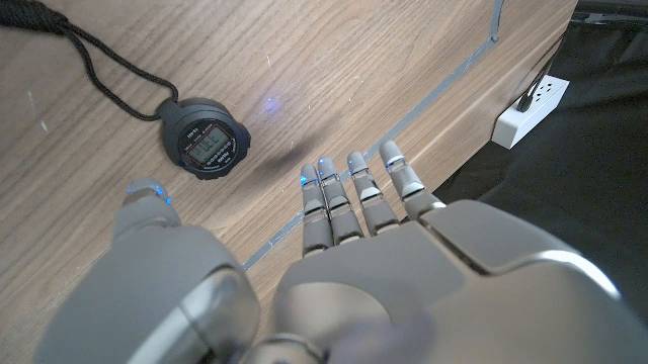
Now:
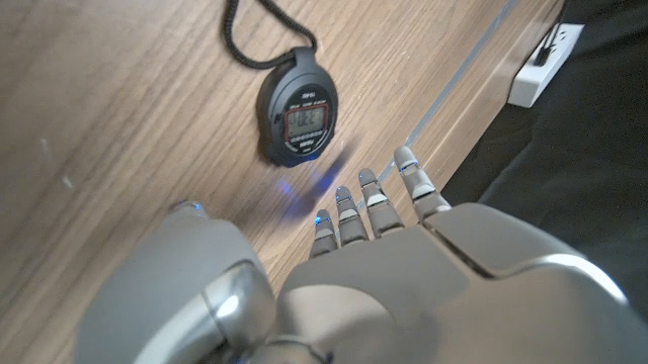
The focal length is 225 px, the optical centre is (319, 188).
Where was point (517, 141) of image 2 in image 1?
[492, 178]
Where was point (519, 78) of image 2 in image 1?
[502, 119]
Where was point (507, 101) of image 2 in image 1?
[491, 138]
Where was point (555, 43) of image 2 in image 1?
[539, 93]
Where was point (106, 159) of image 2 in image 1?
[74, 116]
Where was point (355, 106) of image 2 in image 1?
[305, 114]
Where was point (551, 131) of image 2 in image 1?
[524, 176]
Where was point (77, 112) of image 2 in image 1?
[55, 79]
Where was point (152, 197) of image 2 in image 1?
[110, 152]
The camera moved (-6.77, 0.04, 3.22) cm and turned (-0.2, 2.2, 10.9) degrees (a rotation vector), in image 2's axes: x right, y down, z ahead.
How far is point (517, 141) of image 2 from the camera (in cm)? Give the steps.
In image 1: (492, 178)
Lens distortion: small
Without the rotation = (492, 178) rotated by (0.2, -2.2, -10.9) degrees = (474, 147)
Disparity in x = 474 - 517 = -43 px
Pixels from centre = 474 - 319 = 155 px
Depth = (focal length × move right - pixels from centre × move ahead) / disparity = (225 × (-6.77) - 155 × 3.22) / (-43) = (-1523.25 - 499.1) / (-43) = -2022.35 / (-43) = 47.0 cm
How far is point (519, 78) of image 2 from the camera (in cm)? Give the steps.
In image 1: (502, 119)
Lens distortion: small, but non-square pixels can throw off triangulation
Estimated depth ≈ 43.7 cm
